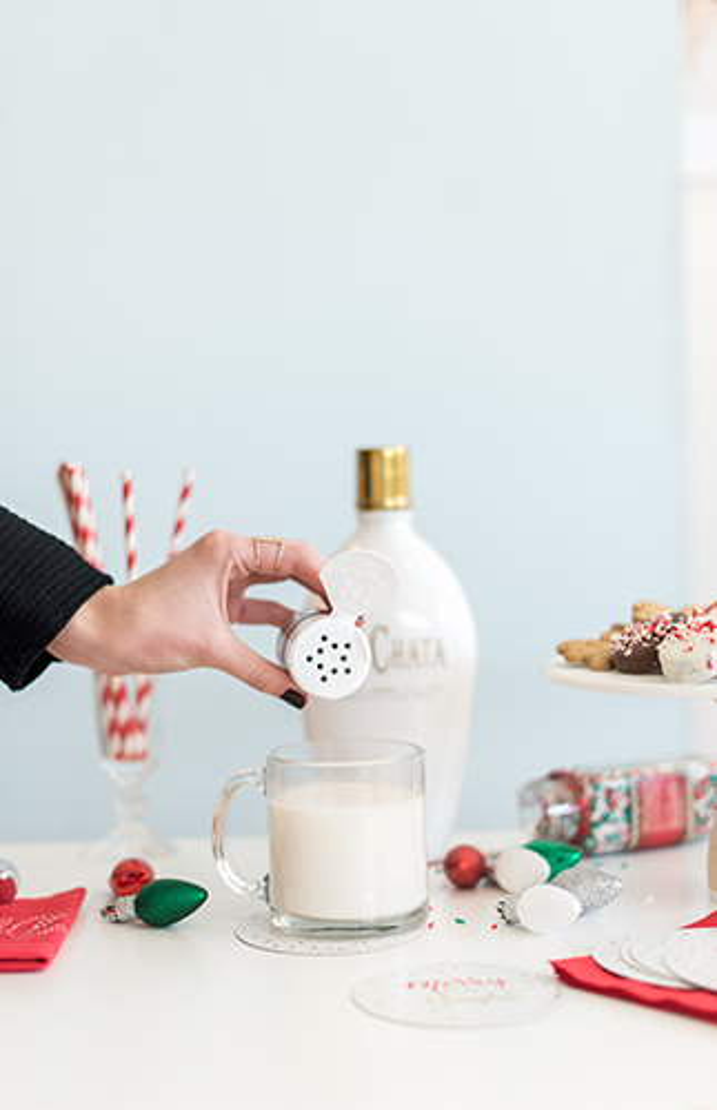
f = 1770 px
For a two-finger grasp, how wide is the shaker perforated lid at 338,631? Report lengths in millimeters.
roughly 42 mm
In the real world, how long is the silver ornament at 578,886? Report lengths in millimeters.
Looks like 70 mm.
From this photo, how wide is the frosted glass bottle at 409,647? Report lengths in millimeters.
About 111 mm across.
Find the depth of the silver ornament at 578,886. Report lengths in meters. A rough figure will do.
The camera is 0.96 m from the silver ornament at 578,886.
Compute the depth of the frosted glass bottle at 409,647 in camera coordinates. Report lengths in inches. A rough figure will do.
The camera is 43 in from the frosted glass bottle at 409,647.
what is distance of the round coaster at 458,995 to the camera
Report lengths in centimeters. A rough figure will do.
Looks like 85 cm.
